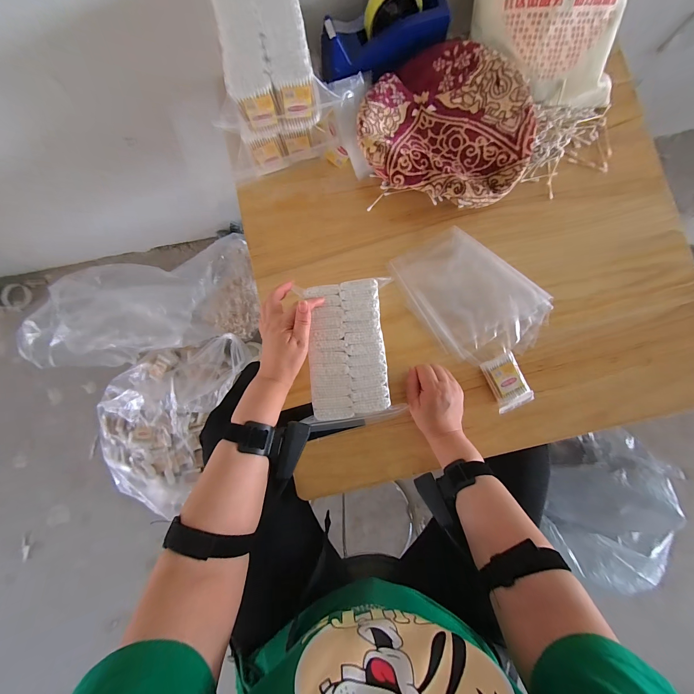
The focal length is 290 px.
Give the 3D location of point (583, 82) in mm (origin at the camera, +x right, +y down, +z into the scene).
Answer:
(388, -433, 479)

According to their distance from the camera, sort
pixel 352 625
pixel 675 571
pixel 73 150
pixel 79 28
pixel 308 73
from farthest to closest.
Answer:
pixel 675 571 > pixel 73 150 > pixel 79 28 > pixel 308 73 > pixel 352 625

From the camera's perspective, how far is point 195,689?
0.646 ft

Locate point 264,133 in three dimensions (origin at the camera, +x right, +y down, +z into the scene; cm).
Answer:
(-12.9, -33.3, 45.5)

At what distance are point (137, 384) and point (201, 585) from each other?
77.7 cm

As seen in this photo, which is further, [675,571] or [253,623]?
[675,571]

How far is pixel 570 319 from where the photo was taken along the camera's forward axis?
0.512m

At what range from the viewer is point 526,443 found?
0.486m

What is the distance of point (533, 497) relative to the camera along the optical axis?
0.505 m

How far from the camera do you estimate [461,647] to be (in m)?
0.246

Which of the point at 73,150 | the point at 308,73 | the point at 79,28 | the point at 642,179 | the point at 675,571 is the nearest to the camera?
the point at 308,73

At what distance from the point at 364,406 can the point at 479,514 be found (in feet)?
0.646

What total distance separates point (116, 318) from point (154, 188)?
466mm

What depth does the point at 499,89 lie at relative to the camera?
1.524 ft

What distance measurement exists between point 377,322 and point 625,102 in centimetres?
61.3

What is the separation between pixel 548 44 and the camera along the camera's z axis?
446 millimetres

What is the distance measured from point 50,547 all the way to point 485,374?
131.2 centimetres

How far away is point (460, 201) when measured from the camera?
0.493m

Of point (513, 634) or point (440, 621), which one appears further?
point (440, 621)

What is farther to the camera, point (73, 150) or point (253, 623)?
point (73, 150)

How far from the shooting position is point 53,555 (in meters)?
0.884

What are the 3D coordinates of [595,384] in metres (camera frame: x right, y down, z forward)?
(0.425, 0.064, 0.501)

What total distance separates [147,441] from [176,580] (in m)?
0.740
